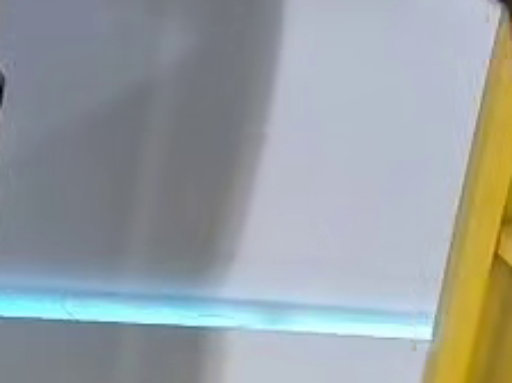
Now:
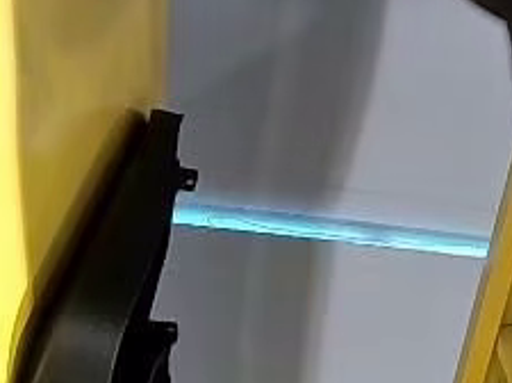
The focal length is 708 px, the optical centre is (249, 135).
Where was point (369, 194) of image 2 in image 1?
[266, 266]
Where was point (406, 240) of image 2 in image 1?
[314, 321]
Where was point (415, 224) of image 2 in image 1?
[324, 303]
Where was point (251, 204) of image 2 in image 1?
[120, 284]
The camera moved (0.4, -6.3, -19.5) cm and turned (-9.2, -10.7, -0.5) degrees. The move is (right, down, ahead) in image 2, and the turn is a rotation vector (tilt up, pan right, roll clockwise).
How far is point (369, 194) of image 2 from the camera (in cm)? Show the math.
In image 1: (266, 266)
Lens distortion: small
Corrected for the turn = (266, 266) rotated by (9.2, 10.7, 0.5) degrees = (399, 153)
Parallax in y = 153 - 194 = -41 px
Pixels from centre = 153 - 135 = 18 px
Depth = (focal length × move down - pixels from centre × move ahead) / parallax = (708 × (-6.3) - 18 × (-19.5)) / (-41) = (-4460.4 - (-351)) / (-41) = -4109.4 / (-41) = 100.2 cm
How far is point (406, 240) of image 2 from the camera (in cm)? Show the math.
In image 1: (314, 321)
Lens distortion: small
Corrected for the turn = (314, 321) rotated by (9.2, 10.7, 0.5) degrees = (446, 209)
Parallax in x = 446 - 406 = 40 px
Pixels from centre = 446 - 249 = 197 px
Depth = (focal length × move right - pixels from centre × move ahead) / parallax = (708 × 0.4 - 197 × (-19.5)) / 40 = (283.2 - (-3841.5)) / 40 = 4124.7 / 40 = 103.1 cm
